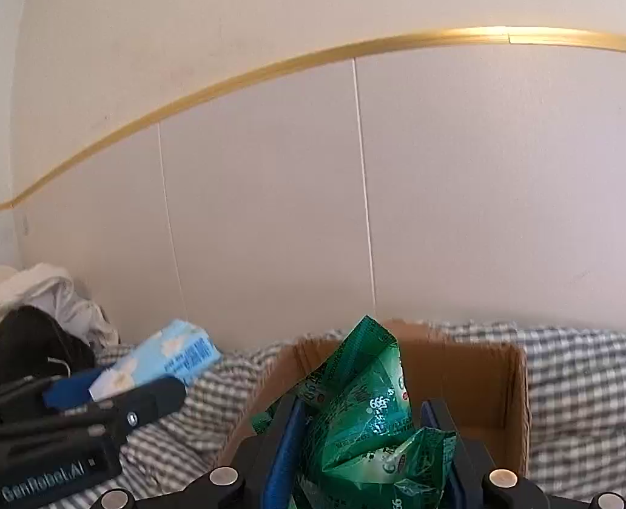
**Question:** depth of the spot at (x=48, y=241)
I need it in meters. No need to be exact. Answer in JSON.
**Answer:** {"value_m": 0.95}

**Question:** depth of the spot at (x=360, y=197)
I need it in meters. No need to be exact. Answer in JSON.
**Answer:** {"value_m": 0.51}

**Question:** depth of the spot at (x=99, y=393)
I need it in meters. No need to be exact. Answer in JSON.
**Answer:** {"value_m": 0.17}

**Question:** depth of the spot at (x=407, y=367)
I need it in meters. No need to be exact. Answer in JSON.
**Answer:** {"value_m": 0.39}

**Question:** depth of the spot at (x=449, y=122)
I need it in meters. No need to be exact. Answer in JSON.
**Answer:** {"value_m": 0.44}

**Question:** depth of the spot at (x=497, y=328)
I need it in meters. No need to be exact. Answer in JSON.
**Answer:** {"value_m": 0.41}

